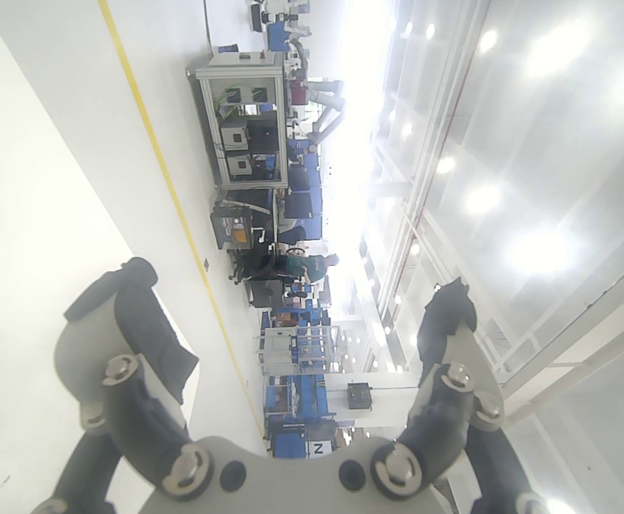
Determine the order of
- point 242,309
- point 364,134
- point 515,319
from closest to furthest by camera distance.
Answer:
1. point 515,319
2. point 242,309
3. point 364,134

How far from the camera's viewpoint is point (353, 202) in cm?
651.2

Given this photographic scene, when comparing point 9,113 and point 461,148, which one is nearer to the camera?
point 9,113

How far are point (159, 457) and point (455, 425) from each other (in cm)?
7.4

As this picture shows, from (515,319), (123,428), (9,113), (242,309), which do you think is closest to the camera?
(123,428)

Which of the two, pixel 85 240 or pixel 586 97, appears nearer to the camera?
pixel 85 240

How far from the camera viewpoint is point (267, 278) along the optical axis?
4841 millimetres

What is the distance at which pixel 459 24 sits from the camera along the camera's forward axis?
431.4 cm

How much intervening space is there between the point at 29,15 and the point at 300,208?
2.72m

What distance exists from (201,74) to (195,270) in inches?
74.54

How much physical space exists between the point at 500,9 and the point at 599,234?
10.169ft

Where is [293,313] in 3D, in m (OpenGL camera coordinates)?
(-0.446, -1.379, -6.402)

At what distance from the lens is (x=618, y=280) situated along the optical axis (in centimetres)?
234.9

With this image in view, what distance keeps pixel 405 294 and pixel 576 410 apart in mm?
3897

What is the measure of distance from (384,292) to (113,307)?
283.90 inches

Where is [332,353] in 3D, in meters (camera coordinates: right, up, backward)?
(0.470, -2.347, -6.458)

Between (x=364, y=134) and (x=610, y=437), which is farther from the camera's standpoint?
(x=364, y=134)

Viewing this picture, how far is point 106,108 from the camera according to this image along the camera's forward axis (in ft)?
5.13

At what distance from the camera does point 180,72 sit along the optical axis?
260.6cm

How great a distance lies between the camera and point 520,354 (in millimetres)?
3527

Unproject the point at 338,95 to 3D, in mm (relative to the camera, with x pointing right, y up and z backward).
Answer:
(302, 1901, -3506)

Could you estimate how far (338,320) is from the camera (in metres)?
6.91

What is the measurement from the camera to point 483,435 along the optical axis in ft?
0.25
